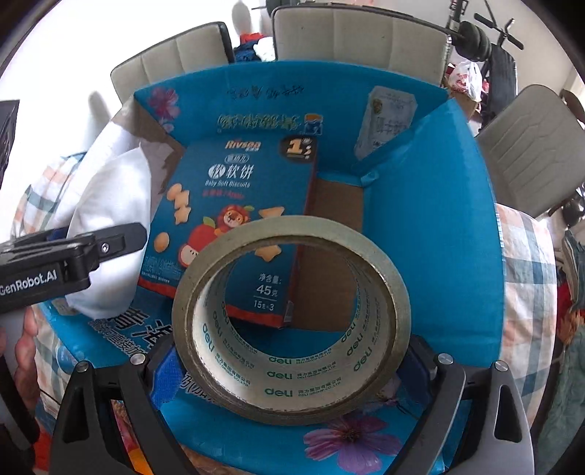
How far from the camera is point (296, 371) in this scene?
10.8 centimetres

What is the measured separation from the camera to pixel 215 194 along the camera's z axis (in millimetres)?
158

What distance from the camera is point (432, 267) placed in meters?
0.114

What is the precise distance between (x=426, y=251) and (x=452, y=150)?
72 mm

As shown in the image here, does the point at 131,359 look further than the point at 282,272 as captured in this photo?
No

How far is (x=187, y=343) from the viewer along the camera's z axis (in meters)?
0.078

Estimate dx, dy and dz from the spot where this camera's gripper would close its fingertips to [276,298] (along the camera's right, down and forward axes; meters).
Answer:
(-0.010, -0.006, 0.003)

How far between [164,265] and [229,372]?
9.4 cm

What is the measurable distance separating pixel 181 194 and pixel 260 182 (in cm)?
6.7

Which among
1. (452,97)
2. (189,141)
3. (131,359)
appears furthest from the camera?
(189,141)

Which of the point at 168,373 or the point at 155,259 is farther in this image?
the point at 155,259

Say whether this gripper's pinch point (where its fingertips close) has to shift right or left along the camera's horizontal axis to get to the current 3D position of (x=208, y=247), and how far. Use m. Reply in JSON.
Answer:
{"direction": "left", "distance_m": 0.031}

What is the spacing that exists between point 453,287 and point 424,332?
0.101ft

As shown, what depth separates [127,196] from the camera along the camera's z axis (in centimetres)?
10.4

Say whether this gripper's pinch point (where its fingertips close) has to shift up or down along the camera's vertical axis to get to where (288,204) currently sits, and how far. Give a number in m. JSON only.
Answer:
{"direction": "up", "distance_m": 0.065}

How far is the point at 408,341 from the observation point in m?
0.077

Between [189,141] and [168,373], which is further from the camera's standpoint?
[189,141]

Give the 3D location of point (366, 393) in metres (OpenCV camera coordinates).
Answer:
(0.032, 0.064, 0.079)

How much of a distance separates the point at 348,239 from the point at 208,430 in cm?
10.3

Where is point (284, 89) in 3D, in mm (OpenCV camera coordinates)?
(-7, -134, 158)

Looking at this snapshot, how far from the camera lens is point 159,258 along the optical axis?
147 millimetres

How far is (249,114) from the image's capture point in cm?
18.3

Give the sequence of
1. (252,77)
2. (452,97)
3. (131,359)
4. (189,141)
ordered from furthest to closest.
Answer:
(189,141), (252,77), (452,97), (131,359)

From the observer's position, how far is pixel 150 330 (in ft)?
0.448

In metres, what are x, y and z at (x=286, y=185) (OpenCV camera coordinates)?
(-0.004, -0.042, 0.153)

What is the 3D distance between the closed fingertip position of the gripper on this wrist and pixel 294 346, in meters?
0.036
